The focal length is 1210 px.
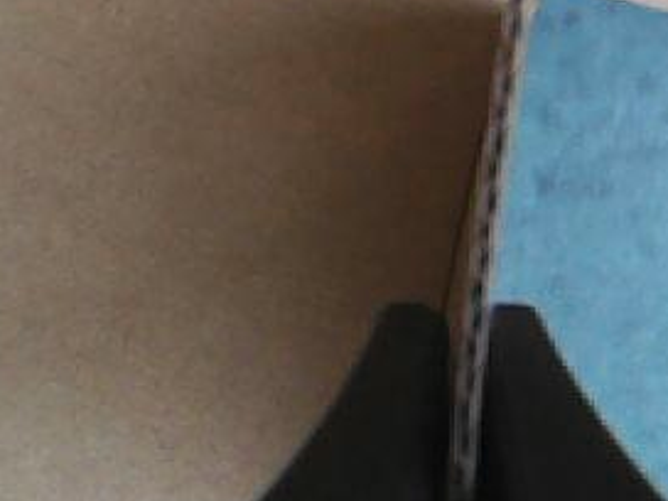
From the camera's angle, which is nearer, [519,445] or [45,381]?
[519,445]

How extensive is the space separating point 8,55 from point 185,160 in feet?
0.10

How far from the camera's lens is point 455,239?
0.19m

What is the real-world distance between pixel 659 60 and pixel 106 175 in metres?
0.09

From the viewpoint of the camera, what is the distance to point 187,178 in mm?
185

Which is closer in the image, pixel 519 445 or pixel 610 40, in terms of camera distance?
pixel 519 445

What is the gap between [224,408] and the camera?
0.657 ft

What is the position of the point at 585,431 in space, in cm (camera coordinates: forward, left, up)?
(9.5, -1.9, -1.4)

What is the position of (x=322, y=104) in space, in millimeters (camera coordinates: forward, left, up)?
(183, 2, 22)

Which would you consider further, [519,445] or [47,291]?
[47,291]

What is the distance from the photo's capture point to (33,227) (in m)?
0.19

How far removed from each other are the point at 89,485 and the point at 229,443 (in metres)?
0.02

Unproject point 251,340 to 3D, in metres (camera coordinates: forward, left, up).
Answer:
(0.196, 0.013, -0.014)

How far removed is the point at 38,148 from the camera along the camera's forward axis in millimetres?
181

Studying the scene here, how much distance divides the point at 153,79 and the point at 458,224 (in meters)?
0.05

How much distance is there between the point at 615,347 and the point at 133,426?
0.259 feet

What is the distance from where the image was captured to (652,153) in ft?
0.63

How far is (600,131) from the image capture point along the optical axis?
0.19 metres

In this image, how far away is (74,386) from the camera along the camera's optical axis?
19.6 cm

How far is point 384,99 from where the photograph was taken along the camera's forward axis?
0.18 meters
